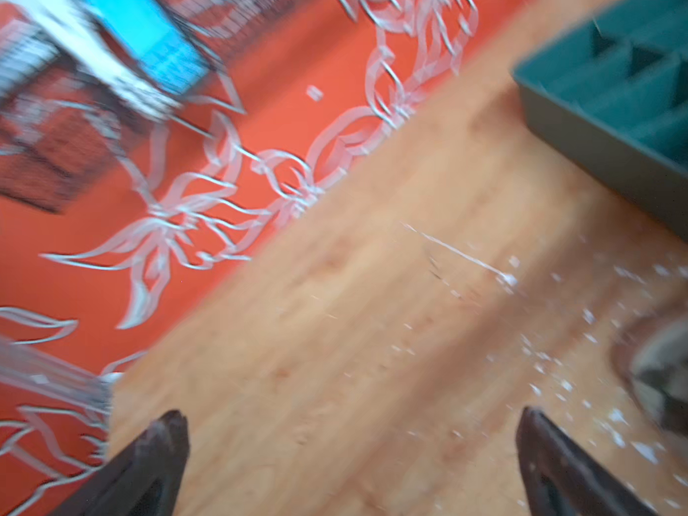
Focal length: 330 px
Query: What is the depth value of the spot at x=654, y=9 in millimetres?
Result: 411 mm
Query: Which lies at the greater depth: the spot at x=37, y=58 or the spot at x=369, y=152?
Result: The spot at x=369, y=152
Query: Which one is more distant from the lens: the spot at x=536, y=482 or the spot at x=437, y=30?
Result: The spot at x=437, y=30
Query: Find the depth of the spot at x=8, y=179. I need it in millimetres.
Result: 432 mm
